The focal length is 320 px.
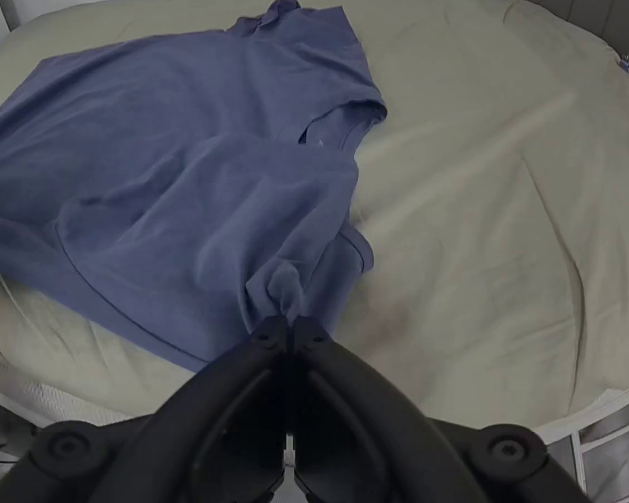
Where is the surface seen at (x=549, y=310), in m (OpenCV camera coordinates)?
(0.173, 0.053, 0.194)

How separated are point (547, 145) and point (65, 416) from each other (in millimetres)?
499

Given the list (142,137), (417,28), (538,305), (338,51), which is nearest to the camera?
(538,305)

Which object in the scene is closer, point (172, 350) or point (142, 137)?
point (172, 350)

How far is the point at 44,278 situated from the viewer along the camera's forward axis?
18.4 cm

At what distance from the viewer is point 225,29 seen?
16.45 inches

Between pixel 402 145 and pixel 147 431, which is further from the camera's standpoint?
pixel 402 145

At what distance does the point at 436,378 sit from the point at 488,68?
16.67 inches

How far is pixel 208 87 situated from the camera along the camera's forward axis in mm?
315

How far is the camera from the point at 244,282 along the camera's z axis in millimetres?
186

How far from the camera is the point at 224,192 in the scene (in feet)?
0.756

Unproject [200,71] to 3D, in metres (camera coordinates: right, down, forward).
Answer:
(-0.143, -0.219, 0.330)

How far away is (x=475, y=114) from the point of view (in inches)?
11.97

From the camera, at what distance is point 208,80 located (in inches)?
12.63

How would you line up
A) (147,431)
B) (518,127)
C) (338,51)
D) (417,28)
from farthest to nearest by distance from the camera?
1. (417,28)
2. (338,51)
3. (518,127)
4. (147,431)

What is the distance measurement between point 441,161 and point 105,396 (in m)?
0.321

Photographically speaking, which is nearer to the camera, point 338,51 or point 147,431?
point 147,431

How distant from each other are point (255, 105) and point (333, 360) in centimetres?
28.7

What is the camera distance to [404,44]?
0.390 metres

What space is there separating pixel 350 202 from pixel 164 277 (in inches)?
5.49

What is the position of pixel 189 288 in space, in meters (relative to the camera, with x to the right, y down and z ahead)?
(-0.078, 0.026, 0.191)

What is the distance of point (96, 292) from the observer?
18.6 cm

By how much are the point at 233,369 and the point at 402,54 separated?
1.455 ft
